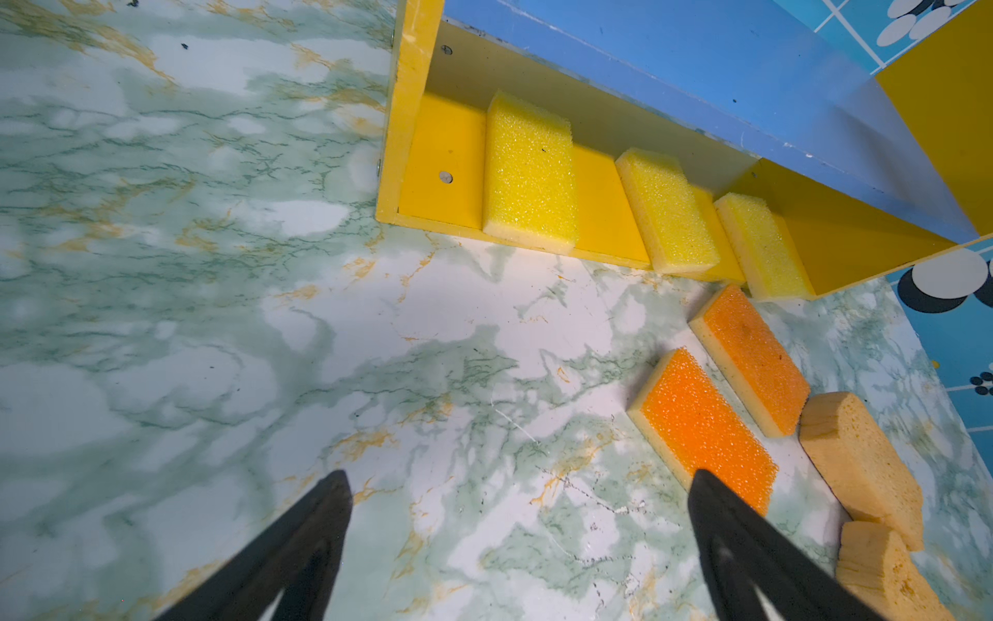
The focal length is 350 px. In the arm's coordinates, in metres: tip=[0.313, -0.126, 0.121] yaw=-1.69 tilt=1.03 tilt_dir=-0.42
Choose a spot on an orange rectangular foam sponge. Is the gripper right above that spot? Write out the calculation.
Orange rectangular foam sponge: at (753, 360)
Going straight down, the gripper lands at: (421, 488)
Offset right in the picture ~ 0.279 m
Offset up in the picture ~ 0.093 m
Picture right, in the arm's axes = (cos(yaw), sin(yaw)) = (cos(-1.69), sin(-1.69)) = (-0.119, -0.993)
Picture up, in the arm's axes = (-sin(yaw), cos(yaw)) = (0.993, -0.119)
Move = offset right * picture right + offset up * picture up = 0.279 * (-0.119, -0.993) + 0.093 * (0.993, -0.119) = (0.059, -0.288) m
Target = tip + move = (0.313, -0.126) + (0.059, -0.288) = (0.372, -0.414) m
Distance to move = sqrt(0.059**2 + (-0.288)**2) = 0.294 m
Lined up (within 0.02 m)? 0.294 >= 0.02, so no
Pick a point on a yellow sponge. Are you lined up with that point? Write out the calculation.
Yellow sponge: at (529, 177)
Going straight down, the gripper lands at: (421, 488)
Offset right in the picture ~ 0.048 m
Offset up in the picture ~ 0.189 m
Picture right, in the arm's axes = (cos(yaw), sin(yaw)) = (cos(-1.69), sin(-1.69)) = (-0.119, -0.993)
Picture up, in the arm's axes = (-sin(yaw), cos(yaw)) = (0.993, -0.119)
Move = offset right * picture right + offset up * picture up = 0.048 * (-0.119, -0.993) + 0.189 * (0.993, -0.119) = (0.182, -0.070) m
Target = tip + move = (0.313, -0.126) + (0.182, -0.070) = (0.495, -0.196) m
Distance to move = sqrt(0.182**2 + (-0.070)**2) = 0.195 m
Lined up (within 0.02 m)? 0.195 >= 0.02, so no
